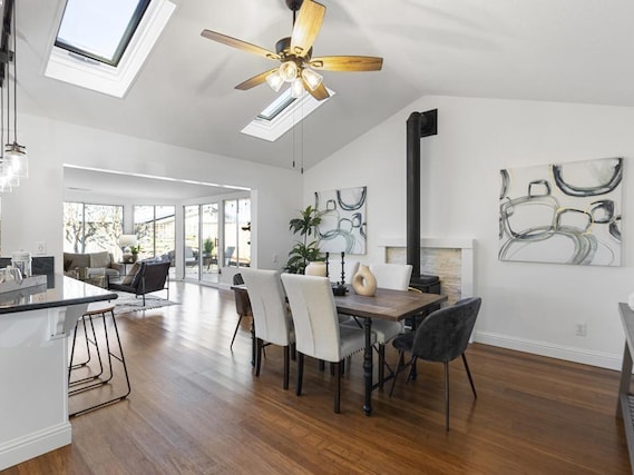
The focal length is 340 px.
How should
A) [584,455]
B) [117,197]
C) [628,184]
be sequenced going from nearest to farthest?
1. [584,455]
2. [628,184]
3. [117,197]

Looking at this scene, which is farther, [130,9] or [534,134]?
[534,134]

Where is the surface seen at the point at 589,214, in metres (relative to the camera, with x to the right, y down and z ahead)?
(2.74, -0.23, 3.35)

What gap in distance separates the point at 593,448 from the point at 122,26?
484cm

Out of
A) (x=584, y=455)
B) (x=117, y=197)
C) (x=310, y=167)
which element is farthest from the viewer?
(x=117, y=197)

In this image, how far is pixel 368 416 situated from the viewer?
7.95ft

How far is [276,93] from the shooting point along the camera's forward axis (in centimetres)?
417

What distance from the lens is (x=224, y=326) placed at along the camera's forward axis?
4.75m

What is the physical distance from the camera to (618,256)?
10.5 feet

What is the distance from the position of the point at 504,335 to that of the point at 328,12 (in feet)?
12.6

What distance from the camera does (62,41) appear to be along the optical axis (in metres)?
3.09

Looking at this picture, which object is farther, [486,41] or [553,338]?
[553,338]

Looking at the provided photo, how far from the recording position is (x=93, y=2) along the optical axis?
2.87 m

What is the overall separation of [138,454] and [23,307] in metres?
1.05

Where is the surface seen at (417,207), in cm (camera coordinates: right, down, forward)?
(129, -39, 436)

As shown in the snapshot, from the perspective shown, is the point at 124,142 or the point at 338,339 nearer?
the point at 338,339

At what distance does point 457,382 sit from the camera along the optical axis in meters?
3.00

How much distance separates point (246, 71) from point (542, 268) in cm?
382

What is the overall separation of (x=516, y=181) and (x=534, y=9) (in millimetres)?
2008

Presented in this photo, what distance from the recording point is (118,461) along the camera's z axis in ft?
6.44

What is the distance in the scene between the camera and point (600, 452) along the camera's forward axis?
2.00 metres

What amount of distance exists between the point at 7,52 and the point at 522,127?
486 centimetres

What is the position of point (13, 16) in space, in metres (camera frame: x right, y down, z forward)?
(-2.17, -1.59, 2.48)
